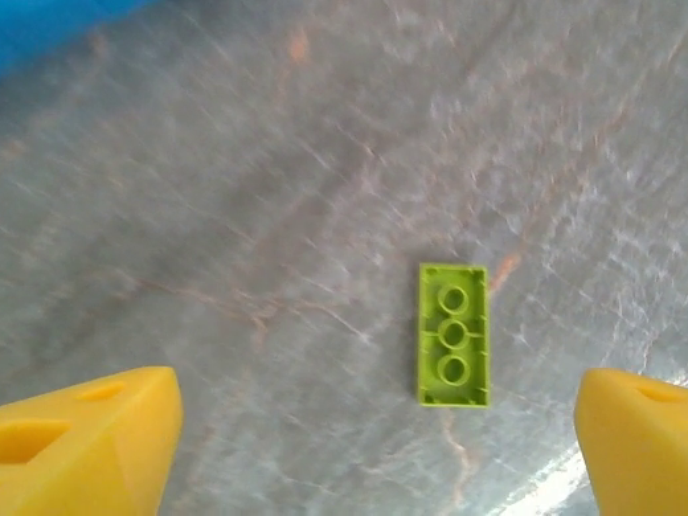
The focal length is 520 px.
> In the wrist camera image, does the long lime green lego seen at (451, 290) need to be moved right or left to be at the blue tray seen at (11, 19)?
left
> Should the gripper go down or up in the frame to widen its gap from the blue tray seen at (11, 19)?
down
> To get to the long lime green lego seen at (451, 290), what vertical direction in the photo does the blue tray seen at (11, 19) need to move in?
down
